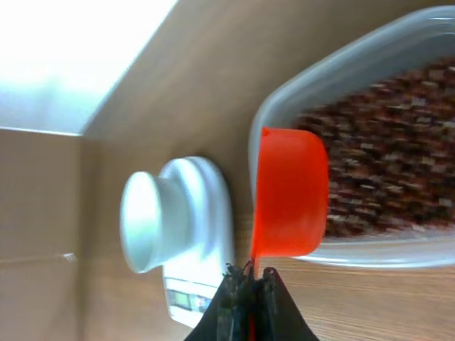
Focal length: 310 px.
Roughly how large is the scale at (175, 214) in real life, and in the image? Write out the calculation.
Actual size: about 22.2 cm
Edges: (172, 160), (182, 322)
Size in the image = sqrt((182 - 172)^2 + (322 - 160)^2) = 162 px
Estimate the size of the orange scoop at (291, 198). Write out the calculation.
Actual size: about 4.4 cm
Edges: (287, 255), (296, 130)
Size in the image = sqrt((296 - 287)^2 + (255 - 130)^2) = 125 px
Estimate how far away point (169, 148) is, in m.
0.515
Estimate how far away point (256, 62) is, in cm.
35.2
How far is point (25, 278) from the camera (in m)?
0.926
